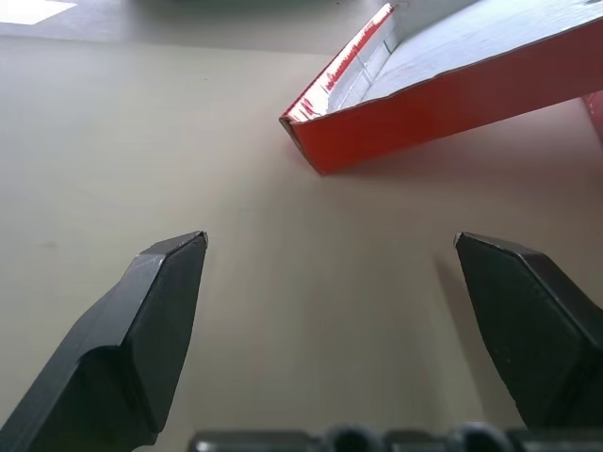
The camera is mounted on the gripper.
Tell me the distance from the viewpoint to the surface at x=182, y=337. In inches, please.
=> Close to 3.2 inches.
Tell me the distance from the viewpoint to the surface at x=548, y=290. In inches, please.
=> Close to 2.6 inches.
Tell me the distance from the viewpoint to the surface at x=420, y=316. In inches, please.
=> Close to 4.0 inches.
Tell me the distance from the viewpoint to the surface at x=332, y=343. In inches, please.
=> Close to 3.8 inches.
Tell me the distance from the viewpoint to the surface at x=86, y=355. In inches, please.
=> Close to 2.2 inches.
